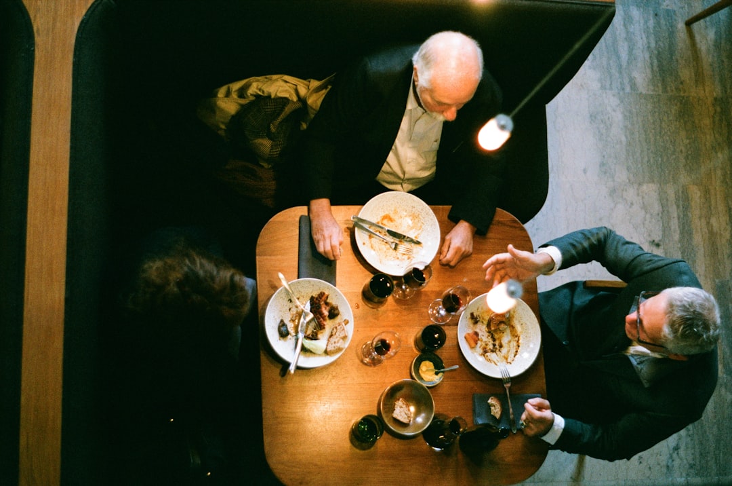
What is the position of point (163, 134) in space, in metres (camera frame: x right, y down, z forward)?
(-0.95, -0.51, 2.21)

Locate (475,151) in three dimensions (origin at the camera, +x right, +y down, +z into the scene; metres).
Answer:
(0.52, -0.44, 2.26)

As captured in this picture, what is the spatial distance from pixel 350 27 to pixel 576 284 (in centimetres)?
159

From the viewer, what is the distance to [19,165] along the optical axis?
1.57 metres

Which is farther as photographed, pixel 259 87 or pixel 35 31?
pixel 259 87

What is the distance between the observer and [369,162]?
2.29 meters

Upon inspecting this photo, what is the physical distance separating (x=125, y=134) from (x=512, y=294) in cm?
185

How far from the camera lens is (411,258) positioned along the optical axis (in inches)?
76.5

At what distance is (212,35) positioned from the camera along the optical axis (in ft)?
6.61

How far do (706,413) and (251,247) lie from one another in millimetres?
2933

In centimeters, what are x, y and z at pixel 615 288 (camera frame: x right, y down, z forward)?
(116, 21, 219)

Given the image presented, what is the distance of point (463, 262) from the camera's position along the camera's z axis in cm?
198

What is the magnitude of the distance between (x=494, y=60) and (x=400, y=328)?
4.41 feet

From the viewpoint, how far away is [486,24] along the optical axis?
2.04 meters

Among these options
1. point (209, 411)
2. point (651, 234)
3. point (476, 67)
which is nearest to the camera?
point (476, 67)

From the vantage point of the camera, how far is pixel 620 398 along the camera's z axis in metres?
2.00

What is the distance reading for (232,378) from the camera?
2.15 meters

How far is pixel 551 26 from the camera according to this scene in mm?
2076

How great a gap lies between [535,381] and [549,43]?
4.90ft

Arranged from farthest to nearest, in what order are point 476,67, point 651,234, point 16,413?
point 651,234
point 476,67
point 16,413

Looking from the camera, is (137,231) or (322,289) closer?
(322,289)

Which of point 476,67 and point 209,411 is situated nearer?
point 476,67

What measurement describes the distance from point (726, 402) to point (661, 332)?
72.1 inches
